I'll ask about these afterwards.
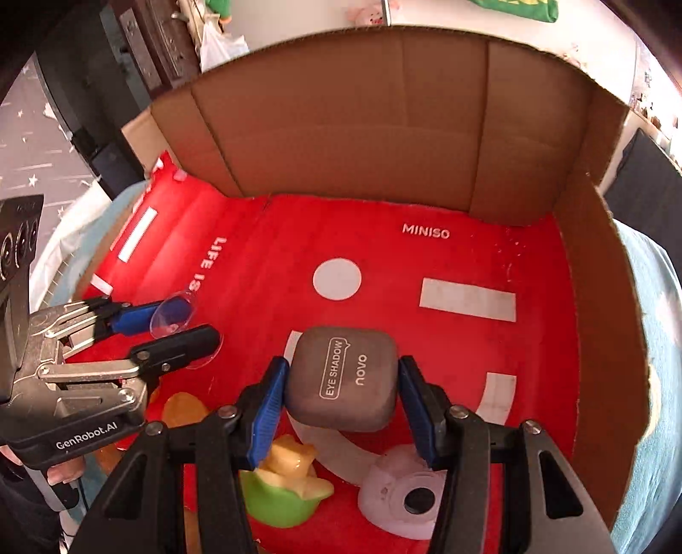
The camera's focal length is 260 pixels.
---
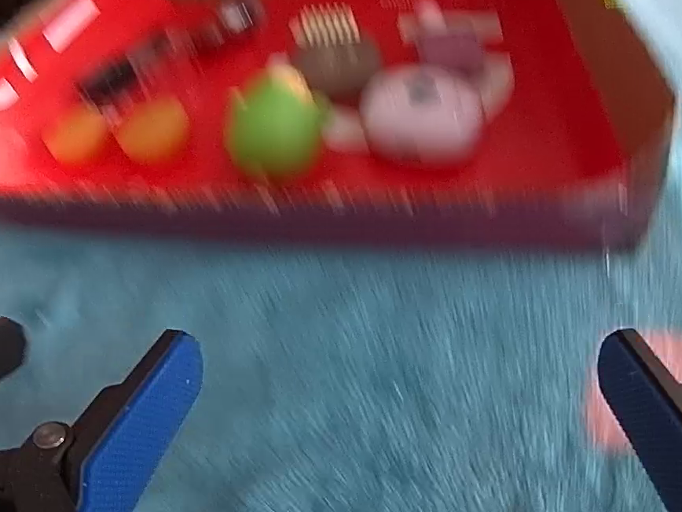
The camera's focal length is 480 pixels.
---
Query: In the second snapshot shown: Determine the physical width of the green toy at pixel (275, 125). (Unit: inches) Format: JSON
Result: {"result_in": 1.7}
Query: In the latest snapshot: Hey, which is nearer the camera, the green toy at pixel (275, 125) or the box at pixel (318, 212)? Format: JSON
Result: {"result": "box"}
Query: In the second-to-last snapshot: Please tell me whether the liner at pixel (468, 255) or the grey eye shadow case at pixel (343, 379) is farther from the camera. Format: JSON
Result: {"result": "liner"}
